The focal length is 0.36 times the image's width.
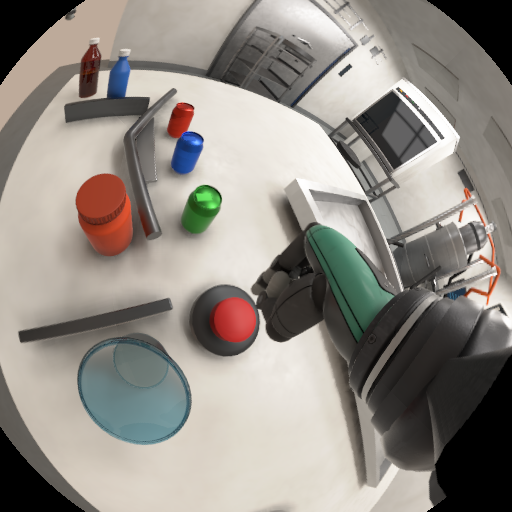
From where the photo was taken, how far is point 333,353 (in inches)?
15.70

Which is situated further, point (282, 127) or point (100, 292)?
point (282, 127)

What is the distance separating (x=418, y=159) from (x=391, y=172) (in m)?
0.54

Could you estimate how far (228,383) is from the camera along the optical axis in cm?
25.4

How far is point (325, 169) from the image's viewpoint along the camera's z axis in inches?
29.59

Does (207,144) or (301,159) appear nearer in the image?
(207,144)

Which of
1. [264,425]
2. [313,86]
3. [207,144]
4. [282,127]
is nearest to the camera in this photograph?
[264,425]

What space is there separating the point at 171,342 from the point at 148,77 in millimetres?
887

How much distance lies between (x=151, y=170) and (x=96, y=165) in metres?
0.13

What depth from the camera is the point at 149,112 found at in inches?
11.46

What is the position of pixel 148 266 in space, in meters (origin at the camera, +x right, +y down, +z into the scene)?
(-0.168, 0.016, 0.256)

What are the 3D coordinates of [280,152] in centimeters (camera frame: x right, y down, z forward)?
(8.7, -36.7, 58.4)

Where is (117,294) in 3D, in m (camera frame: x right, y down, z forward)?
(-0.203, 0.057, 0.215)

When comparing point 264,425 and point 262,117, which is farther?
point 262,117

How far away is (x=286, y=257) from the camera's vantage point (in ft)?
0.50

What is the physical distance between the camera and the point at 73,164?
0.684 ft

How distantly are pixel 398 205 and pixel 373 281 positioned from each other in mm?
6655

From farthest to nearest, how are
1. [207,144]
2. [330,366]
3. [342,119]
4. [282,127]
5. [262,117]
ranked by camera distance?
[342,119] → [282,127] → [262,117] → [207,144] → [330,366]

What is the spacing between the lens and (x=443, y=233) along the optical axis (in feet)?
5.53

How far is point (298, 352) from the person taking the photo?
1.137 feet

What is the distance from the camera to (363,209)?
0.73 m

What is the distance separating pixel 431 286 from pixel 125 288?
3629 mm

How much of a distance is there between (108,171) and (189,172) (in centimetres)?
17.3
